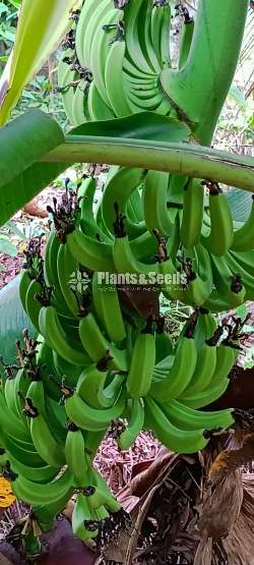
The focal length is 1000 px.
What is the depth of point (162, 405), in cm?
160.6
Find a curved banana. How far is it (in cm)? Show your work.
Location: (104, 49)
Endpoints: (104, 102), (112, 7)
Span in pixels = sqrt((112 - 104)**2 + (102 - 7)**2) = 95 px
Actual span ~ 15.5 cm
Distance from the camera = focal length * actual span / span in pixels = 1000 * 15.5 / 95 = 163.2 cm
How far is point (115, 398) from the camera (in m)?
1.56
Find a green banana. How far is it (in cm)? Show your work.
Location: (116, 78)
Endpoints: (116, 39), (119, 116)
Span in pixels = sqrt((119 - 116)**2 + (116 - 39)**2) = 77 px
Actual span ~ 12.1 cm
Distance from the camera = focal length * actual span / span in pixels = 1000 * 12.1 / 77 = 157.1 cm
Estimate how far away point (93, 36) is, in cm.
166.8
